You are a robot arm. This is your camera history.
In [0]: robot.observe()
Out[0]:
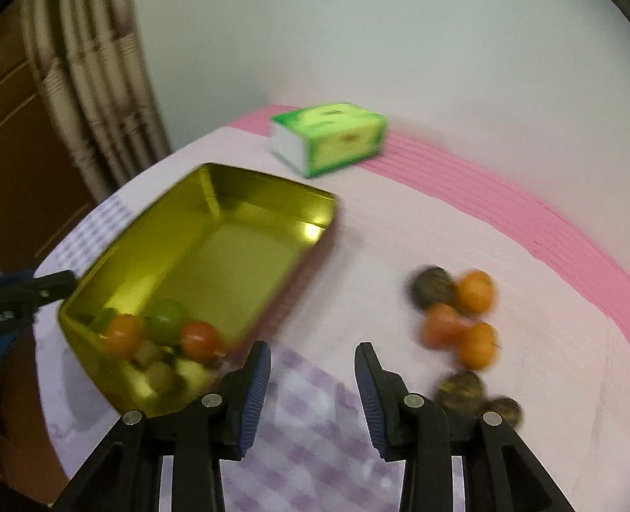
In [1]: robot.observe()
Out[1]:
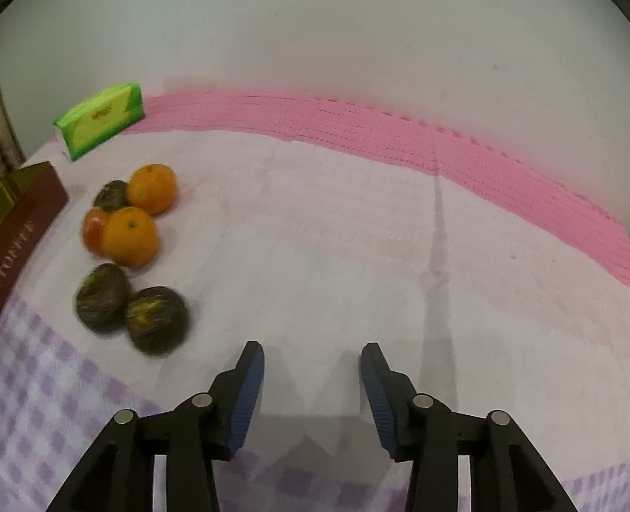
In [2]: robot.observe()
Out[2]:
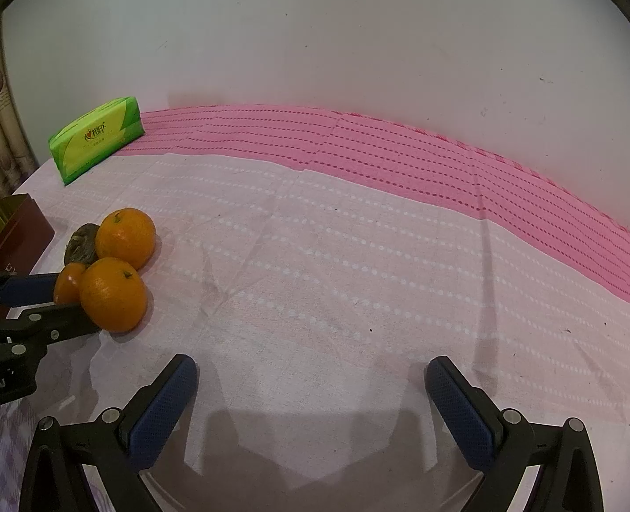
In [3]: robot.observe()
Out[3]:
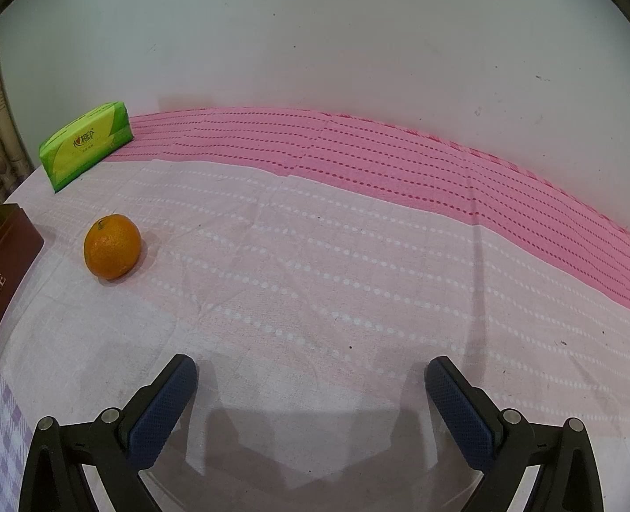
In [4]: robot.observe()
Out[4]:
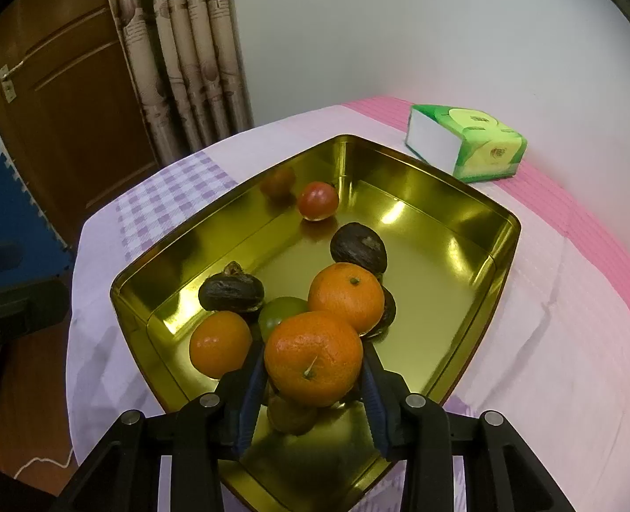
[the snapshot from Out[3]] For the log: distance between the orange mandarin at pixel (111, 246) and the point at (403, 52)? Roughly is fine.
31 cm
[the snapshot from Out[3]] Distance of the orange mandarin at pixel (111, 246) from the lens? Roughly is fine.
12 cm
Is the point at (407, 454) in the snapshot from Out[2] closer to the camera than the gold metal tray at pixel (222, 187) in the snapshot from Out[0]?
Yes
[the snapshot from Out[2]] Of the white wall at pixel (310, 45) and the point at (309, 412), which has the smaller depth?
The point at (309, 412)
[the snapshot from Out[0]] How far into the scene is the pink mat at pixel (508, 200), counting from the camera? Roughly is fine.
31 cm
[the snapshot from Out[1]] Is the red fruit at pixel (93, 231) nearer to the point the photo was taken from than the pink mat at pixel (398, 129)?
Yes
